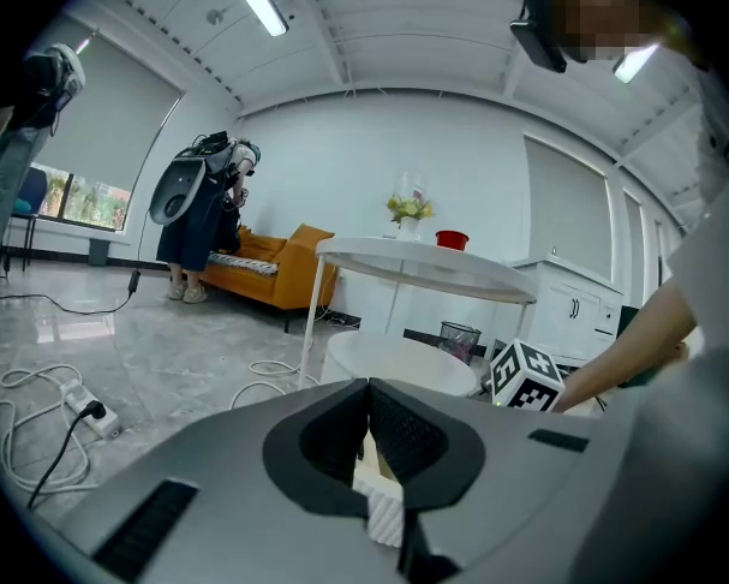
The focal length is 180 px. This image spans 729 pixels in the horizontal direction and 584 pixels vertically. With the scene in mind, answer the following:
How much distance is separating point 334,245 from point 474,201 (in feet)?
5.270

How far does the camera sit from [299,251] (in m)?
1.000

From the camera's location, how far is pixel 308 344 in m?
0.382

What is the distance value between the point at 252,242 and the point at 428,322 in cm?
177.1

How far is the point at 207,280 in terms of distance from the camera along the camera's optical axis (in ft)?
3.798

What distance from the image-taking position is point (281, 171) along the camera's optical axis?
1777 millimetres

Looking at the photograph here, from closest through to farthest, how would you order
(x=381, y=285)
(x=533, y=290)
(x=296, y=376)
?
(x=533, y=290), (x=296, y=376), (x=381, y=285)

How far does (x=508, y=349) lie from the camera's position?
20.1cm

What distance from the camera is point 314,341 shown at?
3.355ft

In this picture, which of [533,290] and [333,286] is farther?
[333,286]

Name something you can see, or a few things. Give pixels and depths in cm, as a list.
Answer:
- taller white table (425, 262): 23.6 cm
- orange sofa (285, 261): 96.1 cm

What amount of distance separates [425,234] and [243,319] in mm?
1513

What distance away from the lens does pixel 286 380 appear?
0.578 meters

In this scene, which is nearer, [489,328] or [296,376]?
[296,376]

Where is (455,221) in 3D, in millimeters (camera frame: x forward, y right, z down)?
(1384, 772, -594)

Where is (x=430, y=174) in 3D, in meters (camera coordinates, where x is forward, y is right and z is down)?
(1.423, 0.600, -1.064)

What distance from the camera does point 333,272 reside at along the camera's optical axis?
4.776 feet

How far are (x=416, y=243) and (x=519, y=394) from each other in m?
0.225
